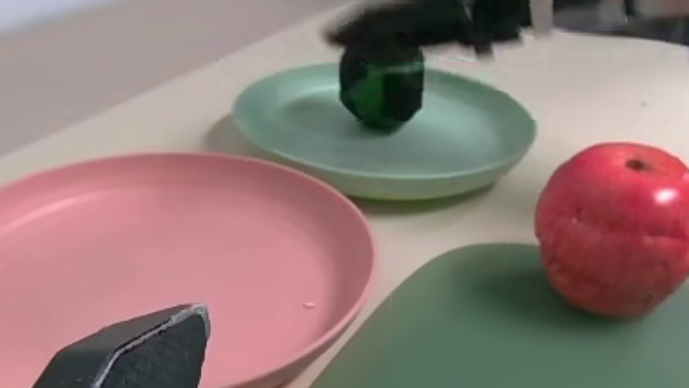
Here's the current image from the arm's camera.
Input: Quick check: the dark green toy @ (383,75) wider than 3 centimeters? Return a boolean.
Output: true
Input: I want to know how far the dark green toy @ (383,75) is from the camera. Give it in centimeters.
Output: 45.0 centimeters
